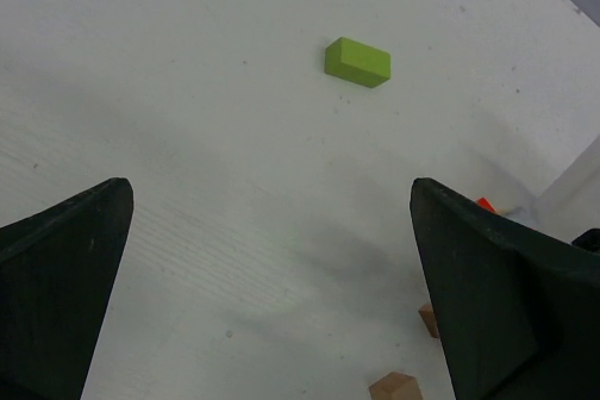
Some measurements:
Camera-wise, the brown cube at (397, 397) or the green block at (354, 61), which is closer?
brown cube

